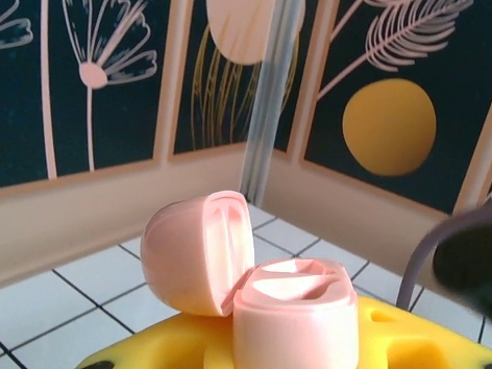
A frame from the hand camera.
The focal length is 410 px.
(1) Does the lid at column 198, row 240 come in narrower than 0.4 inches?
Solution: no
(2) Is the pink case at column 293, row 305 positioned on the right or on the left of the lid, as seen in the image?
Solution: right
